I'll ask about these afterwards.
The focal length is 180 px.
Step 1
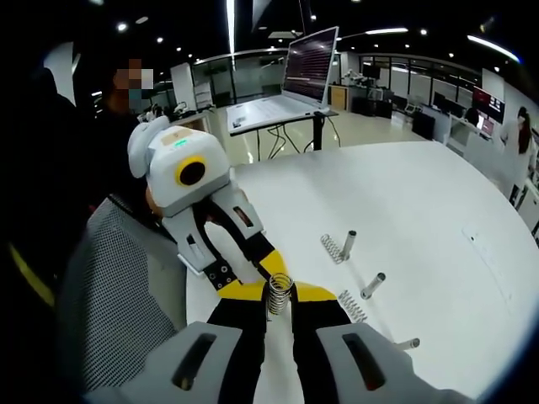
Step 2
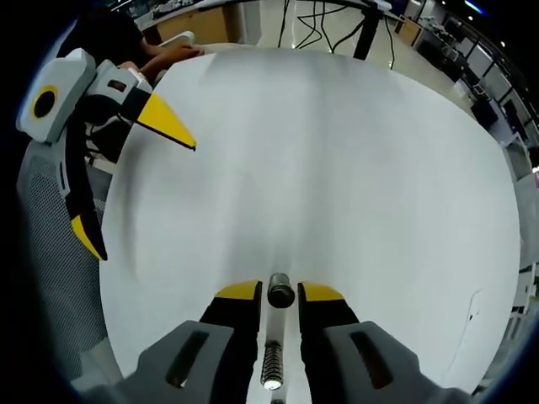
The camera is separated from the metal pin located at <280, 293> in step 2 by 97 mm.
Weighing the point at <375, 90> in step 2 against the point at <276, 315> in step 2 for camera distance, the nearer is the point at <276, 315> in step 2.
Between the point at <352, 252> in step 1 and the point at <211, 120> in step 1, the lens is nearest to the point at <352, 252> in step 1.
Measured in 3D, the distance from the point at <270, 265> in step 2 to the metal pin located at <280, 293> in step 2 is 49 mm.
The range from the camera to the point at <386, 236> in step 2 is 151 mm.
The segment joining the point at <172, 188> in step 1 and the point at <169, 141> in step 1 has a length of 37 mm.
